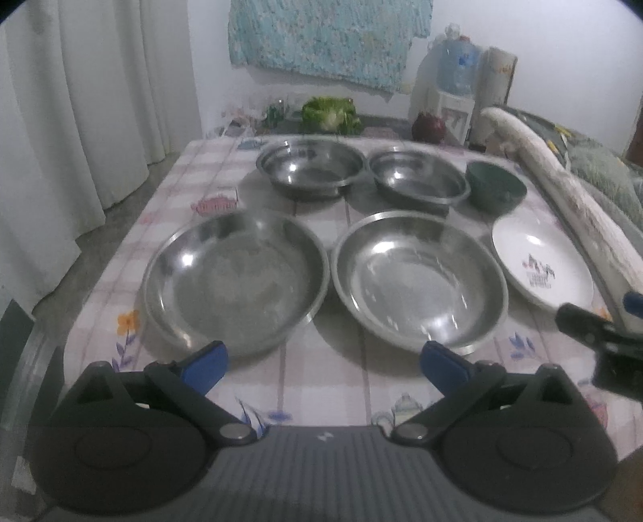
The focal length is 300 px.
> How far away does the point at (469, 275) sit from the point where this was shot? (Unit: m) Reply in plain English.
The point at (469, 275) lies at roughly 0.333 m from the camera.
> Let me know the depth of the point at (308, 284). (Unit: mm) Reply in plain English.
Looking through the camera, the point at (308, 284) is about 311 mm away.
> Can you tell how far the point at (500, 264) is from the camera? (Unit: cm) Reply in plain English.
The point at (500, 264) is at a depth of 32.4 cm.
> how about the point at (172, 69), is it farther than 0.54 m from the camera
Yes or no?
yes
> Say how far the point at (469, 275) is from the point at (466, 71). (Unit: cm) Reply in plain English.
The point at (466, 71) lies at a distance from the point at (469, 275) of about 189.8 cm.
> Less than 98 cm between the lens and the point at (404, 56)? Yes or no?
no
